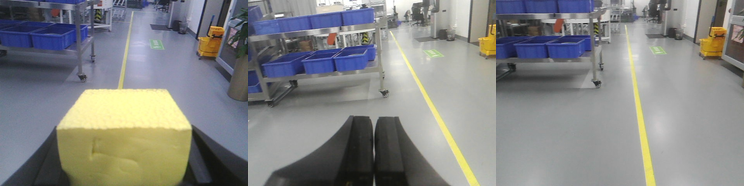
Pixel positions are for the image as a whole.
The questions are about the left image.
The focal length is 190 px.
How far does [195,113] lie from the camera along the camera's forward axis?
1.876 meters

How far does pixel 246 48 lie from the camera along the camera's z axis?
6.203 ft

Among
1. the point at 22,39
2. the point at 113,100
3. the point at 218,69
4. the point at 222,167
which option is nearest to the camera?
the point at 222,167

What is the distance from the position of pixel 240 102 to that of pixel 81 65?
1.800m

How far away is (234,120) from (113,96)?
2.003 metres

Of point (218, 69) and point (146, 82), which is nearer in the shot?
point (146, 82)

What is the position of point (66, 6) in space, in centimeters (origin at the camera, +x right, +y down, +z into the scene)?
(-57.7, -80.0, 193.2)

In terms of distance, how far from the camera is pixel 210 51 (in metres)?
3.119

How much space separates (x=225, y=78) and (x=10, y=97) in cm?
262.1

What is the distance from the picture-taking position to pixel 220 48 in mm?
2738

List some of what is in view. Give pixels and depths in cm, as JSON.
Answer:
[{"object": "yellow foam block", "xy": [124, 136], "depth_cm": 7.8}, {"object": "potted plant", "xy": [239, 58], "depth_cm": 198.9}]

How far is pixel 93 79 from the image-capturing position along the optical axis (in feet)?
7.931

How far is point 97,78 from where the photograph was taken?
8.054 ft

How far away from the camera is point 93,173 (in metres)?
0.086

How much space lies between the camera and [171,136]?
78 mm

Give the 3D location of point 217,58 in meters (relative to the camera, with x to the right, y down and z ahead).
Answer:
(1.348, -0.407, 2.771)

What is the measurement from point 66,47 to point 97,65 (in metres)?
0.630

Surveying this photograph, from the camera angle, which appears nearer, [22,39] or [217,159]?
[217,159]
